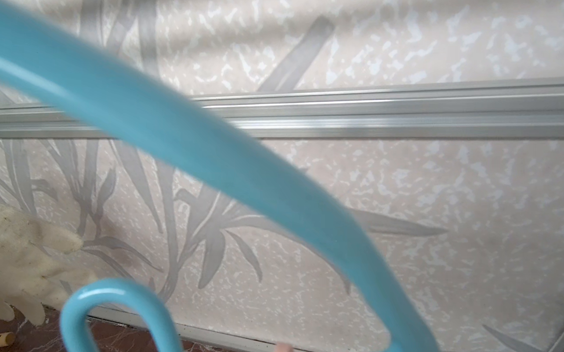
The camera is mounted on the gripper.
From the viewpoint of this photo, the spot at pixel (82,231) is 47.1 centimeters away.
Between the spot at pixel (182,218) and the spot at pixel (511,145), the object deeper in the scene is the spot at pixel (182,218).
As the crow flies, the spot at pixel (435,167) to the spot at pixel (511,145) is 5.7 centimeters.
